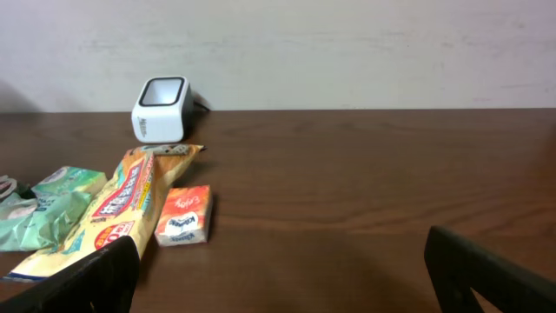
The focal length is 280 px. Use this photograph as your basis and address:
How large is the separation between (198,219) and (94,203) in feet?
0.45

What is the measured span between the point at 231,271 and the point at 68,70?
23.51 inches

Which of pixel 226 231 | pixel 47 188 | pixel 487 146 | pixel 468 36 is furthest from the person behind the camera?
pixel 468 36

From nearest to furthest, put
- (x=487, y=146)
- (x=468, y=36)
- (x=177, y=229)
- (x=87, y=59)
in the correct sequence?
(x=177, y=229) → (x=487, y=146) → (x=468, y=36) → (x=87, y=59)

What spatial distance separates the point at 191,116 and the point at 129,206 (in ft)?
0.94

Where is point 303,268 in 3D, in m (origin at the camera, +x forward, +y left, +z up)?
(0.275, -0.028, -0.110)

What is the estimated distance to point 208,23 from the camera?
1.752ft

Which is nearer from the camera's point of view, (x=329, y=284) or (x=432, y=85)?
(x=329, y=284)

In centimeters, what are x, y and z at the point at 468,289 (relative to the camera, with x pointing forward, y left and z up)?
(7.7, -5.4, -3.7)

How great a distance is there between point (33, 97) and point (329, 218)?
0.72 meters

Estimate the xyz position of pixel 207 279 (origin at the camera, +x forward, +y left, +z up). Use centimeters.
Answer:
(26.9, 6.5, -11.9)

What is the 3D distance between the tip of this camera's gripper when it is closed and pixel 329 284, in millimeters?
192

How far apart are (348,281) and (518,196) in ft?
0.86

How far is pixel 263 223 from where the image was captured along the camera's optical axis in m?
0.33

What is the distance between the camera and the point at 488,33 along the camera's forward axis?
513mm

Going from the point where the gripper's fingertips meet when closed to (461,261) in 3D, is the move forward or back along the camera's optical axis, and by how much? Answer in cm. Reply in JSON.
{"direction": "back", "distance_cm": 1.9}

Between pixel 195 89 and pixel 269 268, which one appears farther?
pixel 195 89

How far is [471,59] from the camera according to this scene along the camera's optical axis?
53.8 centimetres

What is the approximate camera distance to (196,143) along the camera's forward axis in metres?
0.50

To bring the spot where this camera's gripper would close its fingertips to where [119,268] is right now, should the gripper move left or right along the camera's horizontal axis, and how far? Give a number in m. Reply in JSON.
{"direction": "left", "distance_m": 0.046}

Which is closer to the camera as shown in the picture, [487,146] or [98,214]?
[98,214]

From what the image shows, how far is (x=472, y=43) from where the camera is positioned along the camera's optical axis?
52.3cm

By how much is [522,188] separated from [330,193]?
0.25 metres

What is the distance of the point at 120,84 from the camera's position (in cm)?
61.0

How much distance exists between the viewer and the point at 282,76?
1.897 ft

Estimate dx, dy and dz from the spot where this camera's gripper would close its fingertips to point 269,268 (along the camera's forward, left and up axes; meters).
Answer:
(0.182, 0.005, -0.076)

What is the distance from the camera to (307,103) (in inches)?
23.80
